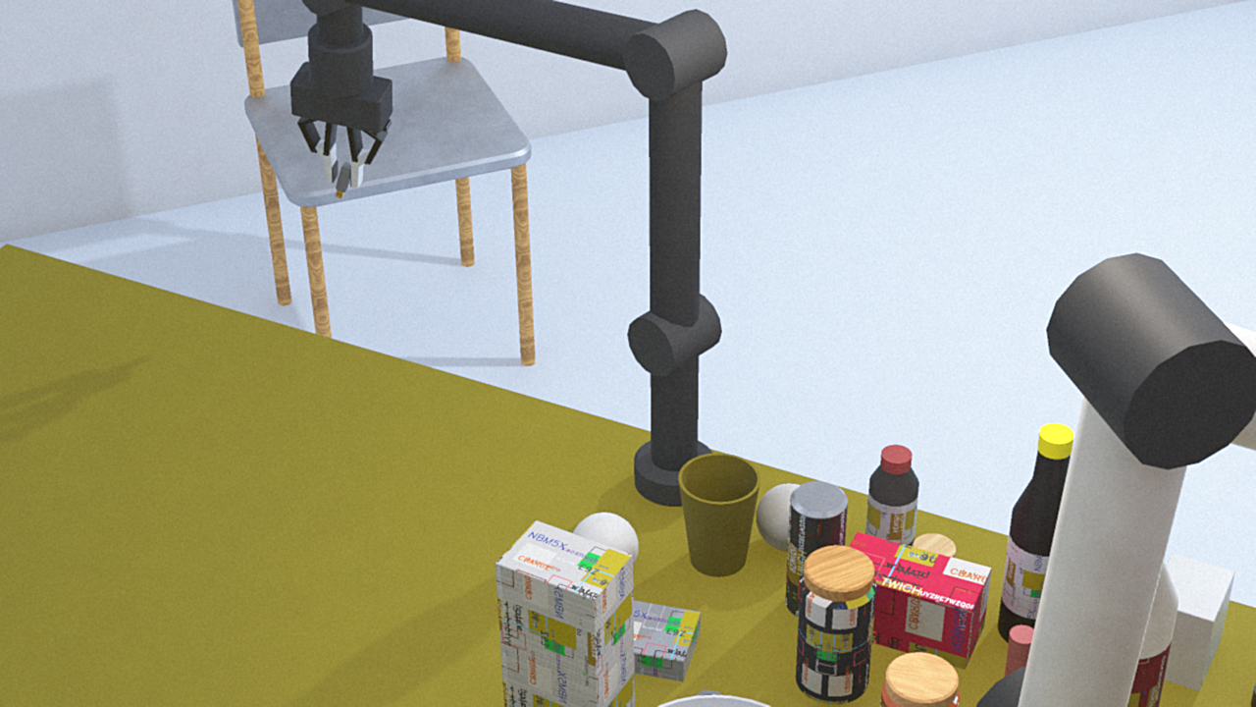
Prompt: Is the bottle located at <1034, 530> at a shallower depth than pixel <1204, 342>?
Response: No

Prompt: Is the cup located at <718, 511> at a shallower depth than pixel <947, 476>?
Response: Yes

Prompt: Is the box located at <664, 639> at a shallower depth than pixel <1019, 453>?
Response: Yes

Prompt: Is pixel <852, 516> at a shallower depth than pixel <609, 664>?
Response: No

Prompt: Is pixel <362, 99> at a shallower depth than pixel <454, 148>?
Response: Yes

